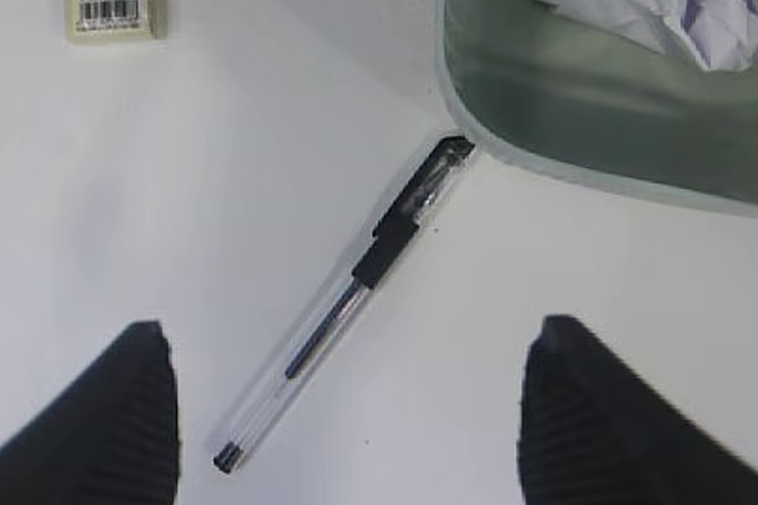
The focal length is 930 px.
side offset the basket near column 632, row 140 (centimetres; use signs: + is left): -11
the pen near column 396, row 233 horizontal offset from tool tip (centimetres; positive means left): -2
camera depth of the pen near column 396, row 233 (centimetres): 35
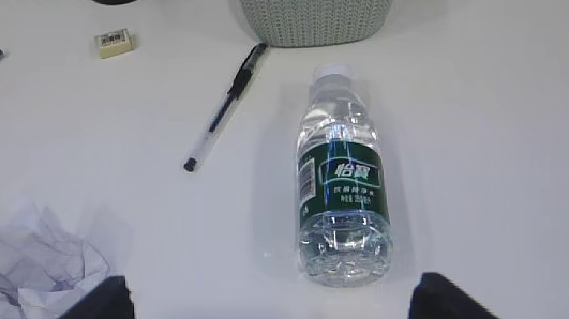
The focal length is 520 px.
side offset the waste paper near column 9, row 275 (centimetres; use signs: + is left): +16
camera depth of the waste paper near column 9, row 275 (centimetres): 33
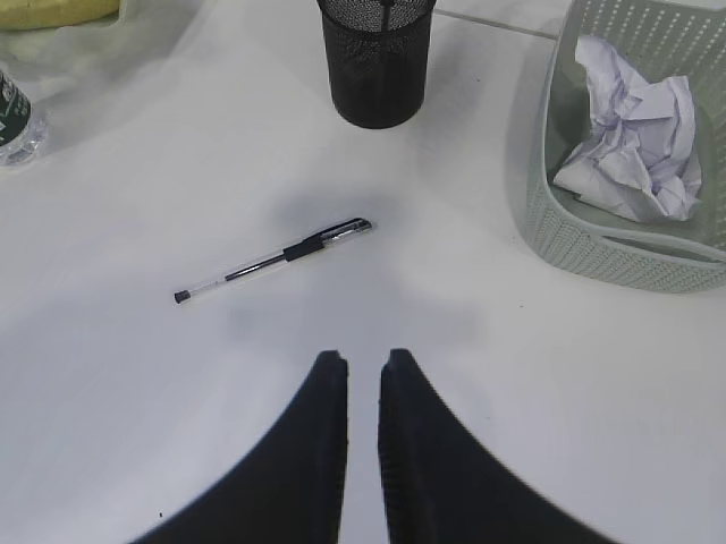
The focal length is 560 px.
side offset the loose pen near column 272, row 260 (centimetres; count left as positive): +6
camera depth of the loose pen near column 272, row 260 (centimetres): 41
